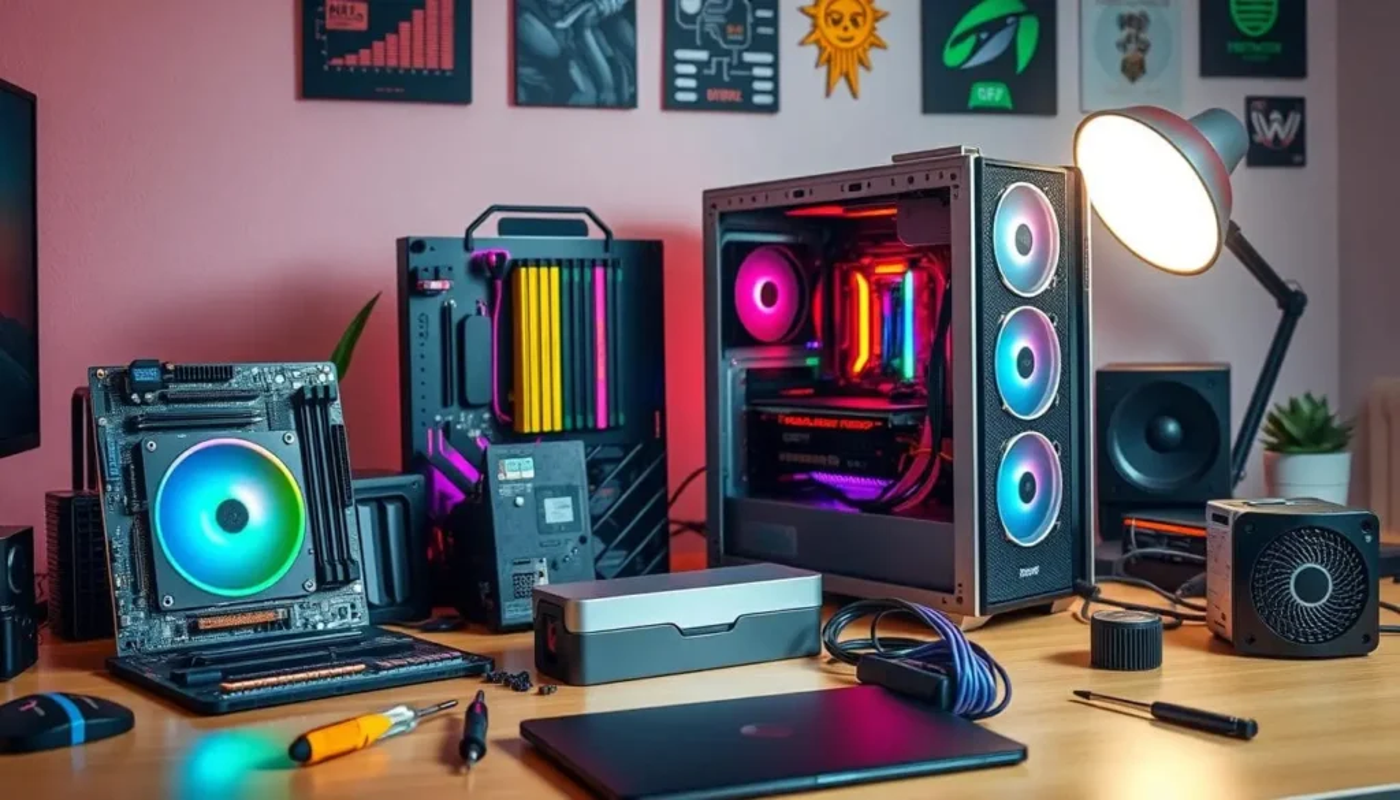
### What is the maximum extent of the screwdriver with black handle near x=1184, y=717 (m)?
approx. 0.137 metres

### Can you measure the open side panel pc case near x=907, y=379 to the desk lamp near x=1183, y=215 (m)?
approx. 0.302 metres

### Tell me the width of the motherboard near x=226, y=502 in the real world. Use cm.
approx. 21.4 centimetres

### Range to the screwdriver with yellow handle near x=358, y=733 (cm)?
approx. 167.6 centimetres

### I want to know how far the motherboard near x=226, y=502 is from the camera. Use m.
approx. 1.990 metres

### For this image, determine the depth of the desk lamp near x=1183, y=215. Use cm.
approx. 221.4 centimetres

